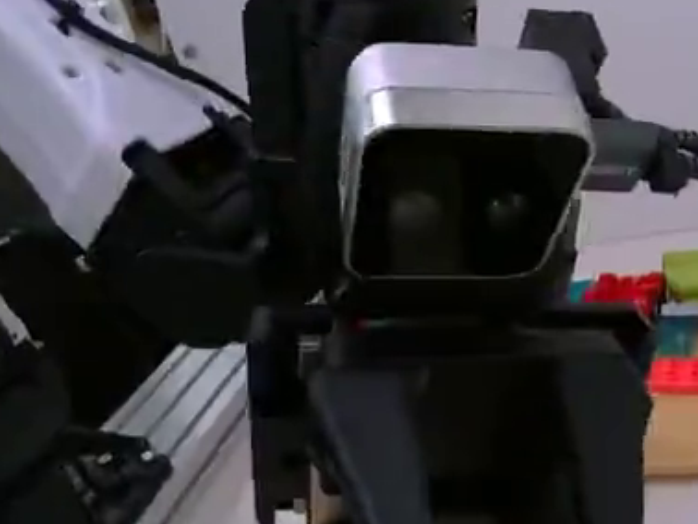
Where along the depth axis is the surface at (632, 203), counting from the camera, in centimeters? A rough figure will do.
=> 75
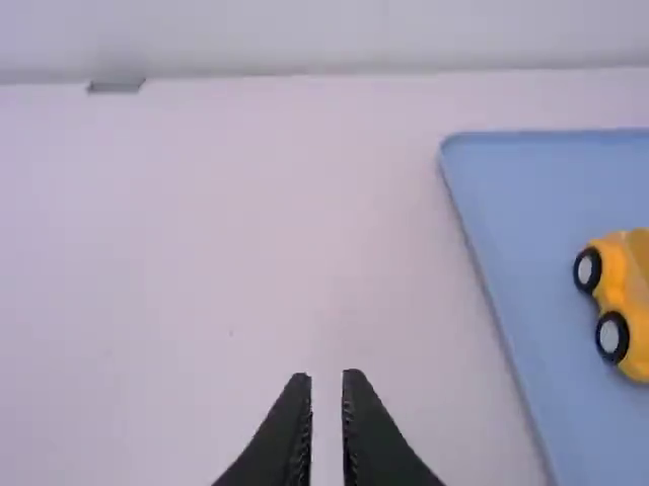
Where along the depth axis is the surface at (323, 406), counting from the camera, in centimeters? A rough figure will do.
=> 22
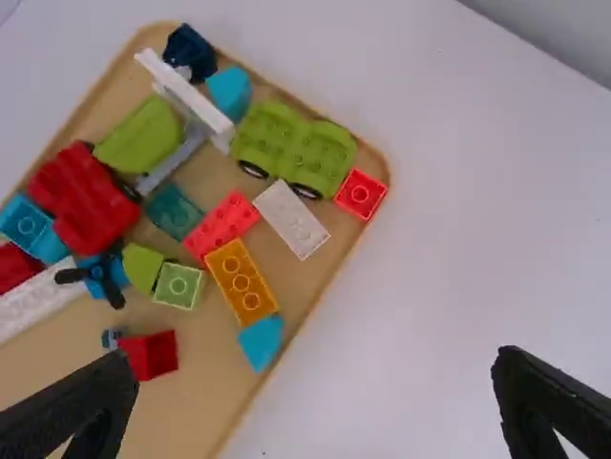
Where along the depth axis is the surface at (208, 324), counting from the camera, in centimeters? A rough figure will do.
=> 31
